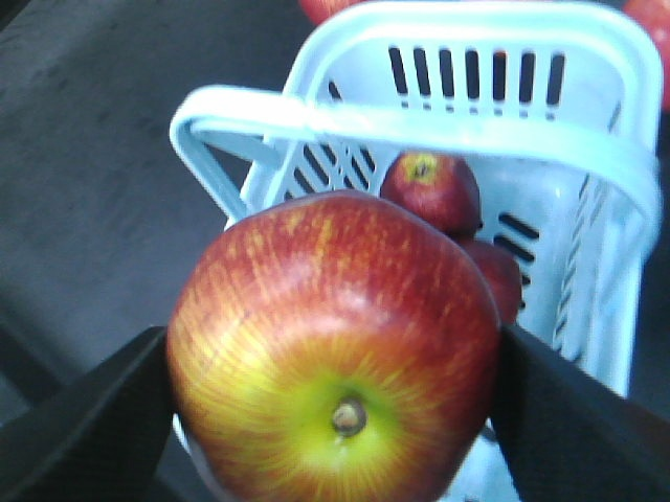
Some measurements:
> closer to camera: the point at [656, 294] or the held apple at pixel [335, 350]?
The held apple at pixel [335, 350]
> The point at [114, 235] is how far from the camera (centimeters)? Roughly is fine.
Around 51 centimeters
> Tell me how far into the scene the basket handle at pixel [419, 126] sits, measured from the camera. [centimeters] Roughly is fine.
Around 17 centimeters
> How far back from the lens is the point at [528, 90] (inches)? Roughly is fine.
Around 13 inches
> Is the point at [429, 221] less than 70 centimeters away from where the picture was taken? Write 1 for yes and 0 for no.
1
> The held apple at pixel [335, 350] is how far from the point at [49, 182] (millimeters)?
Around 568 millimeters
